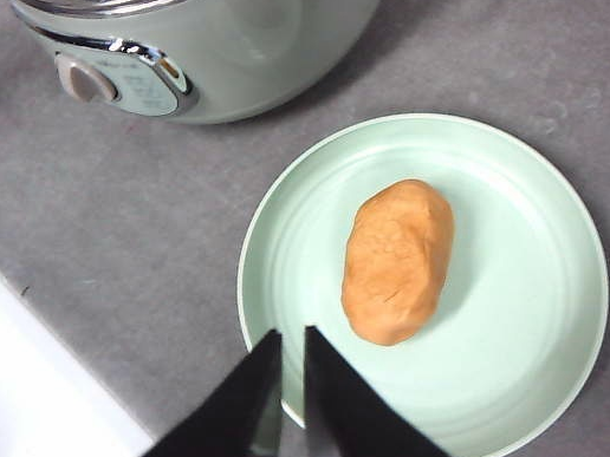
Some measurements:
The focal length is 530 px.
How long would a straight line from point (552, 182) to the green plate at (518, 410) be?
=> 124 mm
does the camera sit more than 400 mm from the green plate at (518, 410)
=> No
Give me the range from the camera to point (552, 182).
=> 302 mm
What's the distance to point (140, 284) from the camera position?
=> 366 mm
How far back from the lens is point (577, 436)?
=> 285 mm
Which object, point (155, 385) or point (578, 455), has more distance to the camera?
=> Point (155, 385)
